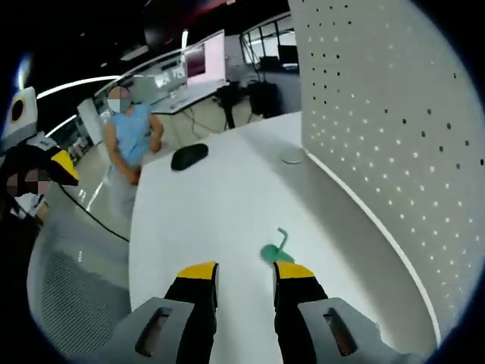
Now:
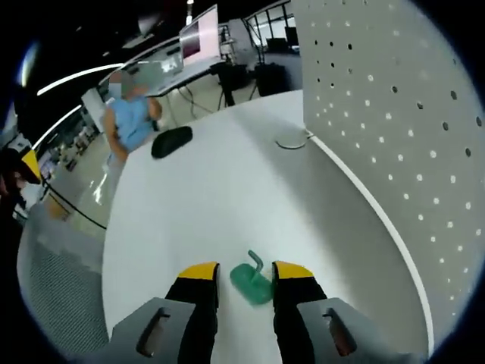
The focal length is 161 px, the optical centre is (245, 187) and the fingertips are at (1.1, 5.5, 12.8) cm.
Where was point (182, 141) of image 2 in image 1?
[199, 156]
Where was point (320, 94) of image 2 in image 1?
[316, 112]
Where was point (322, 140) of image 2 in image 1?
[317, 157]
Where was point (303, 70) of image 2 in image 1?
[302, 92]
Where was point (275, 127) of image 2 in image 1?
[278, 146]
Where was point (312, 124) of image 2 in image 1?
[308, 142]
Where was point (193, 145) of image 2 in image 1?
[210, 160]
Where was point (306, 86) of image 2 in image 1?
[304, 107]
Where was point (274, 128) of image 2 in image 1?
[278, 147]
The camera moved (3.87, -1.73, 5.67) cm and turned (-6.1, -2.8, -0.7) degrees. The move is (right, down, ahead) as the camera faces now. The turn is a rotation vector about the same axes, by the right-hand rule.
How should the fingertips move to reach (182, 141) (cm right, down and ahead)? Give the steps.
In image 1: (199, 156)
Lens distortion: too large to triangulate
Estimated depth ~ 30.0 cm
Right of the camera ~ -12.9 cm
Down from the camera ~ -9.4 cm
From the fingertips = (right, down, depth) - fingertips = (-12.9, -9.4, 30.0) - (1.1, 5.5, 12.8) = (-14.0, -14.9, 17.2) cm
If I closed now, would that point be between the fingertips? no
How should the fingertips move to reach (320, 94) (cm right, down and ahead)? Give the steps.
In image 1: (316, 112)
Lens distortion: too large to triangulate
Estimated depth ~ 16.2 cm
Right of the camera ~ 9.6 cm
Down from the camera ~ -11.8 cm
From the fingertips = (right, down, depth) - fingertips = (9.6, -11.8, 16.2) - (1.1, 5.5, 12.8) = (8.5, -17.3, 3.4) cm
If I closed now, would that point be between the fingertips? no
